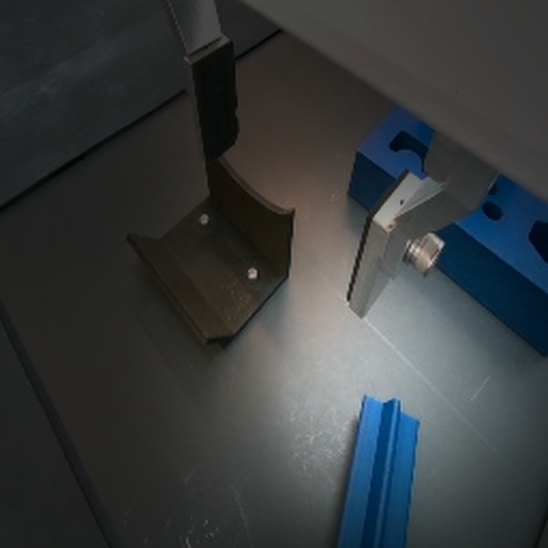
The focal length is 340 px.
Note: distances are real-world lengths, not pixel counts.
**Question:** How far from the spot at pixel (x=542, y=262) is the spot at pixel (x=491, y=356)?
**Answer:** 7.6 cm.

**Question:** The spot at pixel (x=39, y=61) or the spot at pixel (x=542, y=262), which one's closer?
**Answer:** The spot at pixel (x=542, y=262).

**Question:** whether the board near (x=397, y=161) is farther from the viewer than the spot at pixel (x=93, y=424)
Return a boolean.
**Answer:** True

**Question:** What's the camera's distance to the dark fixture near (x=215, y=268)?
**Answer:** 34.0 cm.

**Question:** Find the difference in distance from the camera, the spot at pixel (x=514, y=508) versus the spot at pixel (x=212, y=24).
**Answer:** 12.4 cm.

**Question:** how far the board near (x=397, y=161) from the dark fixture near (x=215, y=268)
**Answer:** 20.7 cm.

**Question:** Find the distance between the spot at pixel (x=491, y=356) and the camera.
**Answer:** 30.8 cm.

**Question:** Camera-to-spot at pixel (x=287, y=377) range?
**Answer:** 29.8 cm.

